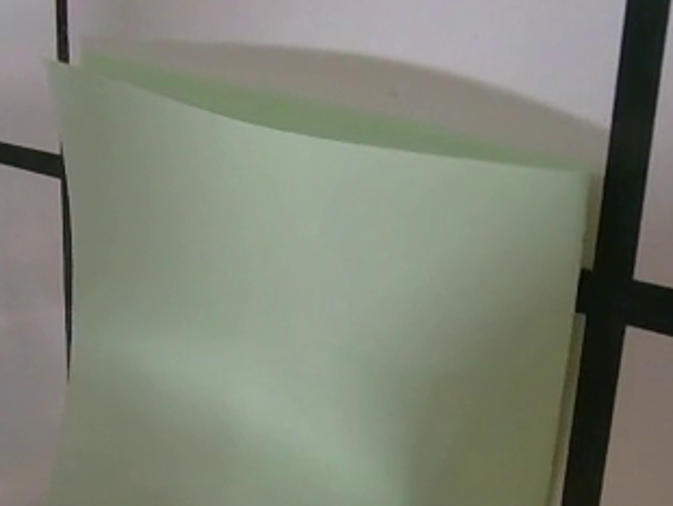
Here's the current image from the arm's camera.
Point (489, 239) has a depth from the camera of 8.1 cm.
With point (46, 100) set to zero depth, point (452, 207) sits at -6.5 cm.
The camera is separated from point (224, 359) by 11.2 cm.
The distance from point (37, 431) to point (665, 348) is 13.0 cm.
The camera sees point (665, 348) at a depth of 7.0 cm.
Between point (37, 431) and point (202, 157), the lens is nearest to point (202, 157).
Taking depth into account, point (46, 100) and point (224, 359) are 6.2 cm apart.
